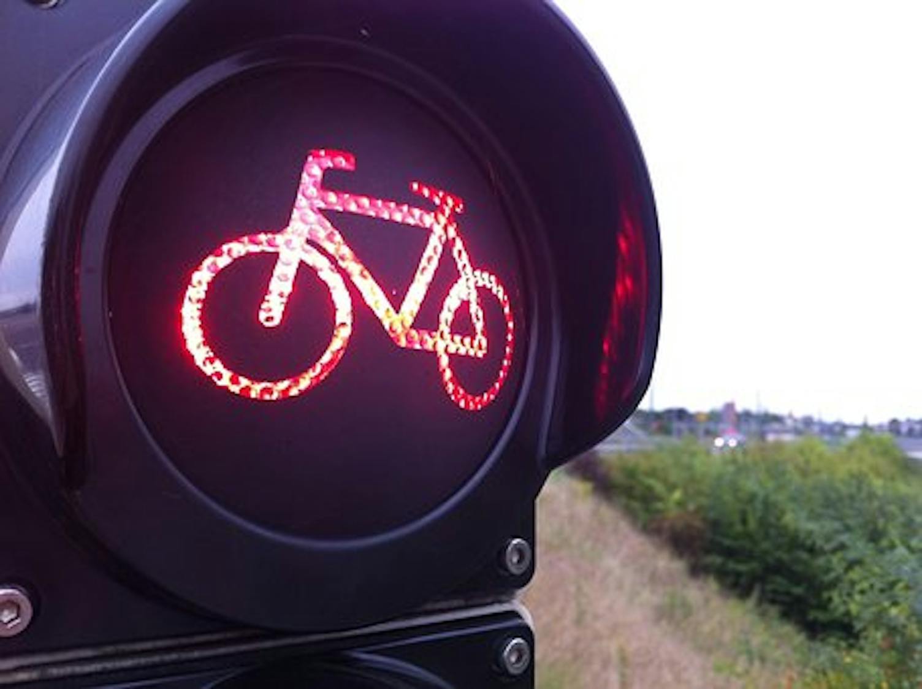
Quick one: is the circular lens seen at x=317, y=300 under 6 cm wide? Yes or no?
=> no
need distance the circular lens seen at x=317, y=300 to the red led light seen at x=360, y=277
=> 1.3 cm
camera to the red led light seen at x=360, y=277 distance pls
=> 34.7 cm
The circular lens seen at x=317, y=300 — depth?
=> 33.9 cm
